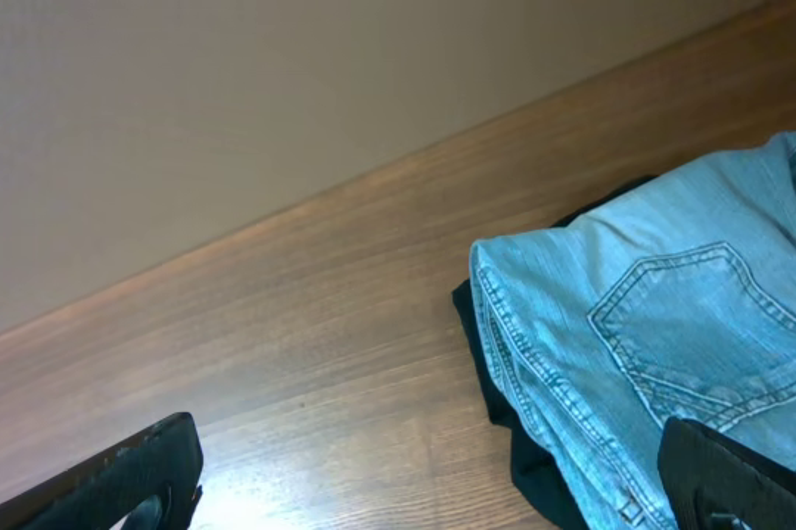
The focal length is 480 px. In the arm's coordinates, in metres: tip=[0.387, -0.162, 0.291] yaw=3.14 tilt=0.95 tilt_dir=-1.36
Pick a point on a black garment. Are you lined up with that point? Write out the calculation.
Black garment: pixel (541, 457)
Spot straight below the gripper: (553, 495)
Gap right in the picture ≈ -0.005 m
Gap up in the picture ≈ 0.022 m
Picture right, in the arm's axes = (cos(yaw), sin(yaw)) = (cos(3.14), sin(3.14)) = (-1.000, 0.002)
Picture up, in the arm's axes = (-sin(yaw), cos(yaw)) = (-0.002, -1.000)
Move = gap right × picture right + gap up × picture up = -0.005 × (-1.000, 0.002) + 0.022 × (-0.002, -1.000) = (0.005, -0.022) m
Target = tip + move = (0.387, -0.162) + (0.005, -0.022) = (0.392, -0.184) m
Length of the move = √(0.005² + (-0.022)²) = 0.023 m
Lined up (within 0.02 m)? 0.023 ≥ 0.02, so no
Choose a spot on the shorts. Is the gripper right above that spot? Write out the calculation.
Shorts: pixel (681, 315)
Spot straight below the gripper: (553, 495)
Gap right in the picture ≈ 0.099 m
Gap up in the picture ≈ 0.110 m
Picture right, in the arm's axes = (cos(yaw), sin(yaw)) = (cos(3.14), sin(3.14)) = (-1.000, 0.002)
Picture up, in the arm's axes = (-sin(yaw), cos(yaw)) = (-0.002, -1.000)
Move = gap right × picture right + gap up × picture up = 0.099 × (-1.000, 0.002) + 0.110 × (-0.002, -1.000) = (-0.099, -0.110) m
Target = tip + move = (0.387, -0.162) + (-0.099, -0.110) = (0.288, -0.272) m
Length of the move = √((-0.099)² + (-0.110)²) = 0.148 m
Lined up (within 0.02 m)? 0.148 ≥ 0.02, so no
